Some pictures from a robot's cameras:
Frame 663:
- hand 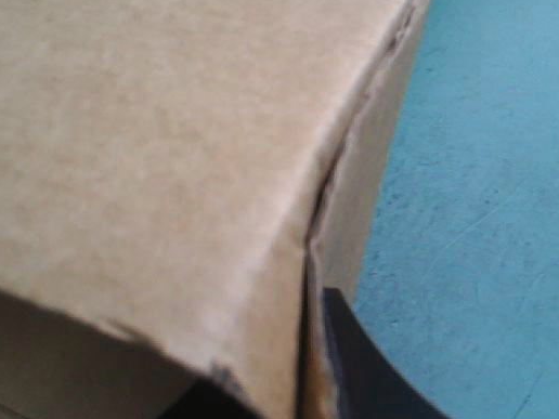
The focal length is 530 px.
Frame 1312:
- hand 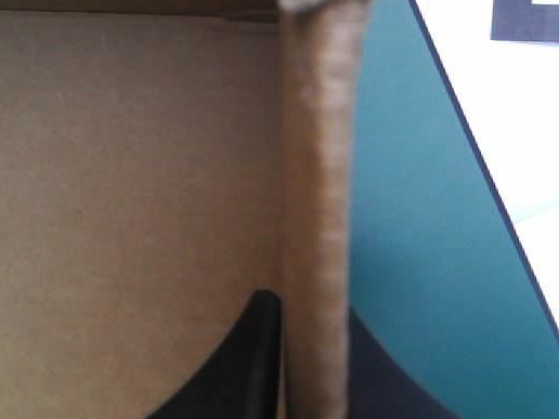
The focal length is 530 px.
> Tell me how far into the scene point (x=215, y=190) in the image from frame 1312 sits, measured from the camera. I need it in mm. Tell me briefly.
160 mm, roughly.
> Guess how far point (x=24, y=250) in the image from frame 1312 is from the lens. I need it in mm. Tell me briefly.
Close to 165 mm.
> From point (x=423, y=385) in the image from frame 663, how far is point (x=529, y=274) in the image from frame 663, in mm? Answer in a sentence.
My estimate is 87 mm.
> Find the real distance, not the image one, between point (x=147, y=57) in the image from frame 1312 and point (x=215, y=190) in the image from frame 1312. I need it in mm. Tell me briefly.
Close to 43 mm.
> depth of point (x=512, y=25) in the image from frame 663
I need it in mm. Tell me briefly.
Roughly 380 mm from the viewpoint.
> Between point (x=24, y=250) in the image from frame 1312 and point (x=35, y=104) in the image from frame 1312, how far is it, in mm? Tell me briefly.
roughly 44 mm
